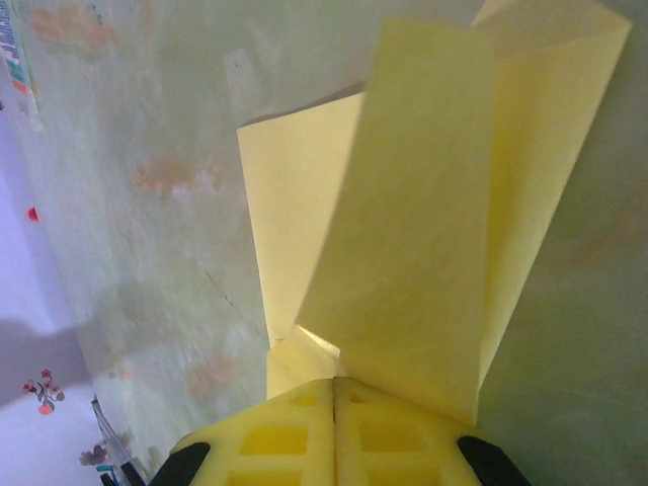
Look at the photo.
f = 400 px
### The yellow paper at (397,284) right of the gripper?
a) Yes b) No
a

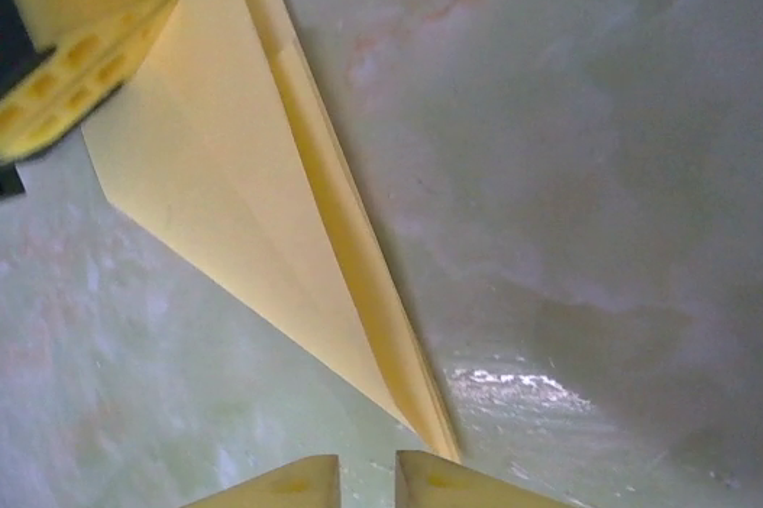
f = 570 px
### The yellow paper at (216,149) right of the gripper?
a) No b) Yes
a

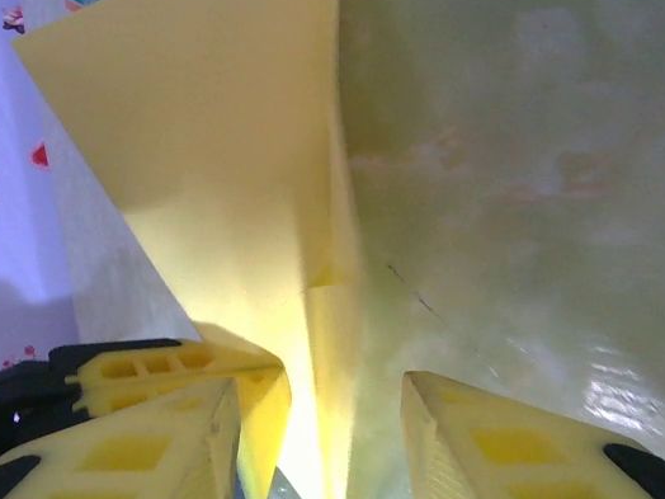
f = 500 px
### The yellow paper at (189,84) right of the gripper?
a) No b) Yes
a

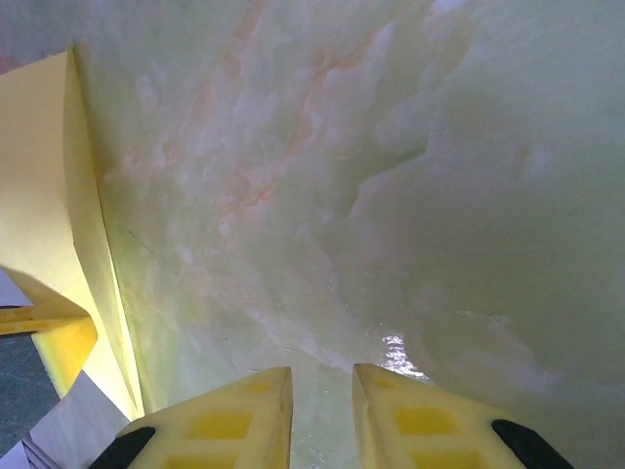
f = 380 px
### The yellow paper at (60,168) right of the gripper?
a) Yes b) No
b

